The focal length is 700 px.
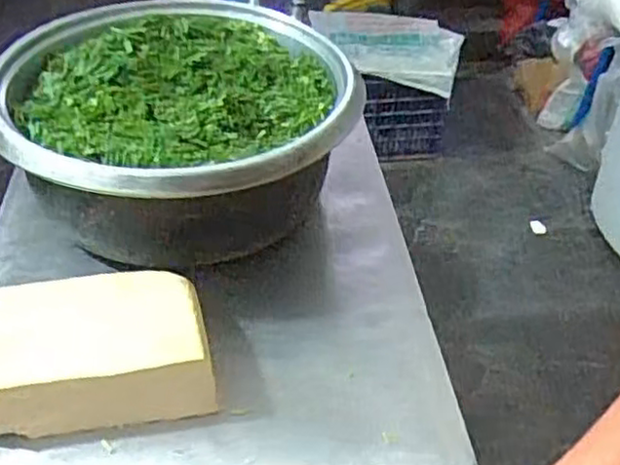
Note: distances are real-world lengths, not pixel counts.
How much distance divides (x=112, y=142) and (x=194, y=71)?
136 mm

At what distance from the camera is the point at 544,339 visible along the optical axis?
71.81 inches

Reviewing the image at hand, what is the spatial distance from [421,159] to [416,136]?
7.4 cm

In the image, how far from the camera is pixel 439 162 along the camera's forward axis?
225.0 cm

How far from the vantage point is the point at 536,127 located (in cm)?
234.6

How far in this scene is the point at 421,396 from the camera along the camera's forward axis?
672mm

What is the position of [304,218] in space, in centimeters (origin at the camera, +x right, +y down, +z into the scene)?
(-0.6, -1.5, 76.2)

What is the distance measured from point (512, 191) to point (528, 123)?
1.133 feet

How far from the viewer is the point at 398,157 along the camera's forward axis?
2230mm

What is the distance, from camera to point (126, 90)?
30.66 inches

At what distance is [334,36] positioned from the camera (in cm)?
212.6

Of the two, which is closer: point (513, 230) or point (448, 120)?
point (513, 230)

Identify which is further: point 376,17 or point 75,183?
point 376,17

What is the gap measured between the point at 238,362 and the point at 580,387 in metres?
1.280

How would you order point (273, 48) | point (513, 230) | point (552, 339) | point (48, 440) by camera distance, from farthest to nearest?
point (513, 230), point (552, 339), point (273, 48), point (48, 440)

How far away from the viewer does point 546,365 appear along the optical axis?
1.760 metres

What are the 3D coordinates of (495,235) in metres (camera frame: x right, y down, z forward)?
(0.549, 0.008, 2.074)

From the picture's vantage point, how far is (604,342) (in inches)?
70.11

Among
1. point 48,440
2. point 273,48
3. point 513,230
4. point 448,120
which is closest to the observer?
point 48,440

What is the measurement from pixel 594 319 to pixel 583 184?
469 mm

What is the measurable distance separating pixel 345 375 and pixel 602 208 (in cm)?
142.9

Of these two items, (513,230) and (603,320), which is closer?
(603,320)

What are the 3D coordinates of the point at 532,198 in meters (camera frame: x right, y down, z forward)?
(0.674, -0.104, 2.125)
